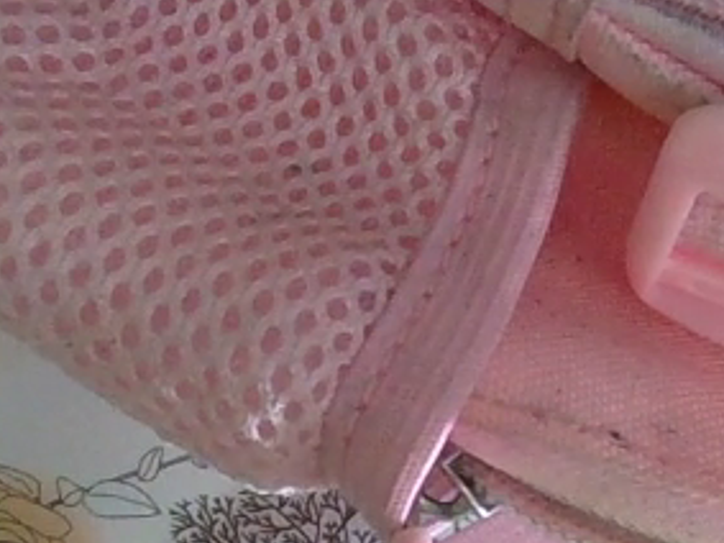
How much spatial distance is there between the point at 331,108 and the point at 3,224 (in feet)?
0.095

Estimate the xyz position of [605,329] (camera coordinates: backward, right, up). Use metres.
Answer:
(-0.090, 0.022, -0.005)

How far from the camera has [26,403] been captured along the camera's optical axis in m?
0.160

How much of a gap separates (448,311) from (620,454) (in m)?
0.020

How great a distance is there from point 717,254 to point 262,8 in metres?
0.044

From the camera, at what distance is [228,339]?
8.2cm

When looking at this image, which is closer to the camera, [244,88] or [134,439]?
[244,88]

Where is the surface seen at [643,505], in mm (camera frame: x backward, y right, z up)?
(-85, 25, -20)

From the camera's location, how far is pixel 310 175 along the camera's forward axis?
87 mm

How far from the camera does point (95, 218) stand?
0.273 ft

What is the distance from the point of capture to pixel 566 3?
0.081m

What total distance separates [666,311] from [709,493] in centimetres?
1.6

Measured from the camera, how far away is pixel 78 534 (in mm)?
157

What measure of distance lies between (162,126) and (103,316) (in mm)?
17

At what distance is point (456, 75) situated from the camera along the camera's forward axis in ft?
0.283

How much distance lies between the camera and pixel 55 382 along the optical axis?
162mm

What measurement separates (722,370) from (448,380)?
0.027 meters

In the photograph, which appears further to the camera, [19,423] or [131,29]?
[19,423]

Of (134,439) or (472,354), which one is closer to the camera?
(472,354)

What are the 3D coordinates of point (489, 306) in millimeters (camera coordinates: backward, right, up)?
(-82, 11, -3)

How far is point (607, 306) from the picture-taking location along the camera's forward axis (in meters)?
0.090
